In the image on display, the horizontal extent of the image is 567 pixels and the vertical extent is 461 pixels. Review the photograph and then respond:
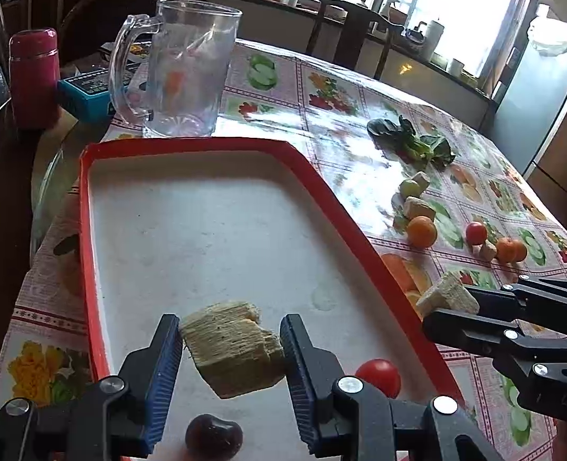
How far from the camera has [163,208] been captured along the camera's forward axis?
0.247m

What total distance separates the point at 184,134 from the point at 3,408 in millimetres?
297

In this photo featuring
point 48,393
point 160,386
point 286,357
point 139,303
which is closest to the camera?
point 160,386

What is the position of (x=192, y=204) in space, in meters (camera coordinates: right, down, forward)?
(-0.075, -0.022, 0.262)

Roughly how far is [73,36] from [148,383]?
1.931 meters

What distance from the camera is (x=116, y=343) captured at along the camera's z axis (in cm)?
16.1

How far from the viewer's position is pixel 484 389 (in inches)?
8.92

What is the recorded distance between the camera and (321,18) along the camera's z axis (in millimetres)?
1307

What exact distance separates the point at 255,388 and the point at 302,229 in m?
0.189

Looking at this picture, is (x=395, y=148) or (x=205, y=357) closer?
(x=205, y=357)

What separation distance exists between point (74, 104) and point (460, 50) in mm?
2067

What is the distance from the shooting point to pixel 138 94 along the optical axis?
32.2 centimetres

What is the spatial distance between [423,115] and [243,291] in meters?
0.579

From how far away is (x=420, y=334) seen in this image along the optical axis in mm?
214

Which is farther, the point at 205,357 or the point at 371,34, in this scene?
the point at 371,34

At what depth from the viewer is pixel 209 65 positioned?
0.269 meters

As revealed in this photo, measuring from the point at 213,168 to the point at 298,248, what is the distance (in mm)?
111

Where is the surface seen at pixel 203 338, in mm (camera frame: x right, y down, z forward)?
(-25, 35, 99)

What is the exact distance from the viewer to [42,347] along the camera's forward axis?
0.142 metres

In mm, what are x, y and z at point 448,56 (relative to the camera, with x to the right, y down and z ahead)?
(1034, -1024, 1572)

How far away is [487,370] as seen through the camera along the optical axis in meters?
0.243

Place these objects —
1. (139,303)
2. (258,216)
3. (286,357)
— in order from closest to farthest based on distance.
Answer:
(286,357)
(139,303)
(258,216)

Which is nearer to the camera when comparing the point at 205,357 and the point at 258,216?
the point at 205,357
